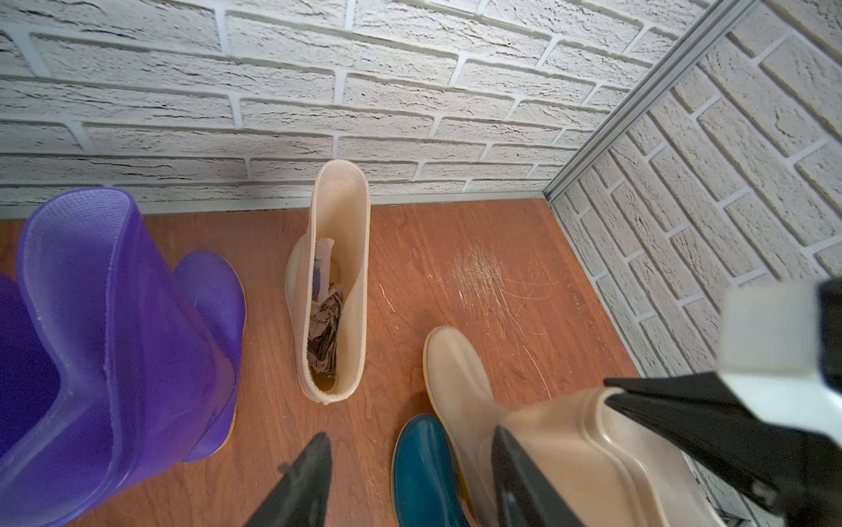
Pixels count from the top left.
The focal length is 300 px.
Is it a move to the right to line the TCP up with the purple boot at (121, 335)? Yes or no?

no

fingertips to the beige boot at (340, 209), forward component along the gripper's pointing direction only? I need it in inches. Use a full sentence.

The beige boot at (340, 209) lies ahead of the gripper tips, along the gripper axis, by 7.4 in.

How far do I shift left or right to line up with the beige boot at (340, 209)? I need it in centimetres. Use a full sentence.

The left/right gap between the gripper fingers and the beige boot at (340, 209) measures 6.4 cm to the left.

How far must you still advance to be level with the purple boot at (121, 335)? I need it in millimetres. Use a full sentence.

Only counting the approach direction, the purple boot at (121, 335) is forward of the fingertip plane by 61 mm.

